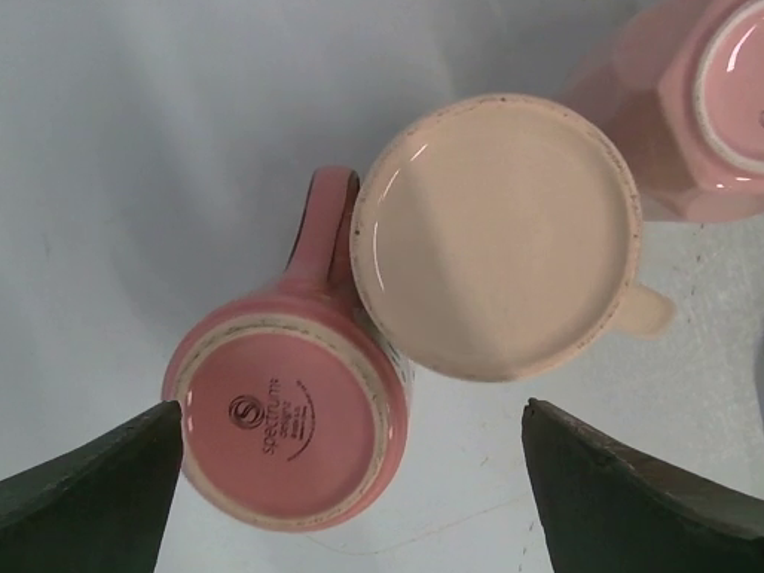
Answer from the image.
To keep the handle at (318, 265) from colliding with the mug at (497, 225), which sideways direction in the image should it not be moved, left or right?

Right

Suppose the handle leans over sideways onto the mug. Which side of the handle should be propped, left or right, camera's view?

Right

